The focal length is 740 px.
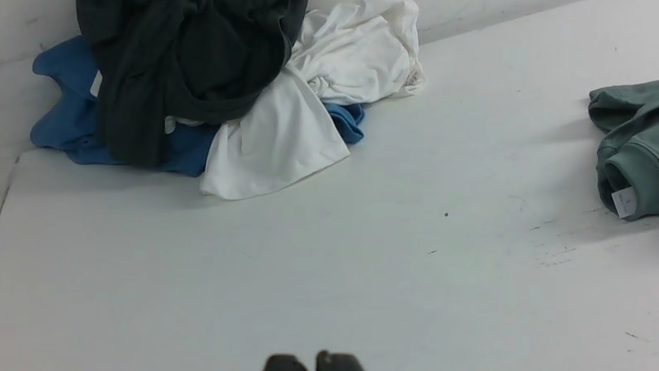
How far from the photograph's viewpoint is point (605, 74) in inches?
28.97

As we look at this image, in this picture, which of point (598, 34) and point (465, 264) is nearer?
point (465, 264)

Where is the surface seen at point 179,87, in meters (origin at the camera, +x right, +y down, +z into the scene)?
(-0.143, -0.093, 0.706)

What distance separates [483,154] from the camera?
26.30 inches

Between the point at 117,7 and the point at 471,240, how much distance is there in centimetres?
42.4

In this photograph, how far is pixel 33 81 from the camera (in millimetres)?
852

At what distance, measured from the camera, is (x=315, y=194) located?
0.672 m

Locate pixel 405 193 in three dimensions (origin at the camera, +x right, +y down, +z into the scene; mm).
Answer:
(66, 7, 646)

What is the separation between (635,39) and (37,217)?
2.080 ft

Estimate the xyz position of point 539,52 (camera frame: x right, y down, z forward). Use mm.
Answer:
(220, -139, 802)

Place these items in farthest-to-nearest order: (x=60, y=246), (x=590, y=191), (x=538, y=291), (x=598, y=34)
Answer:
1. (x=598, y=34)
2. (x=60, y=246)
3. (x=590, y=191)
4. (x=538, y=291)

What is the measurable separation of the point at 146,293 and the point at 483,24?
1.721ft

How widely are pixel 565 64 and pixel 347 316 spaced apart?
1.282 ft

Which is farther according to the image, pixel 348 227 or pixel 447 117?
pixel 447 117

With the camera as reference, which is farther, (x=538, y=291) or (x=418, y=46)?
(x=418, y=46)

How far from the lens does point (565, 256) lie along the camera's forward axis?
1.773ft

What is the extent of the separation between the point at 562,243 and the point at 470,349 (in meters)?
0.120

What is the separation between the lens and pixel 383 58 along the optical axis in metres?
0.779

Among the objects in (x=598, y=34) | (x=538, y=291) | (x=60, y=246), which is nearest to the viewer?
(x=538, y=291)

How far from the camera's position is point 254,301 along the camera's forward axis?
57.1 centimetres

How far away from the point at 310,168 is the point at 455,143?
0.444ft

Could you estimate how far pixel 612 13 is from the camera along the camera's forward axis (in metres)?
0.839

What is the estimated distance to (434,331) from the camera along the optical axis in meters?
0.506
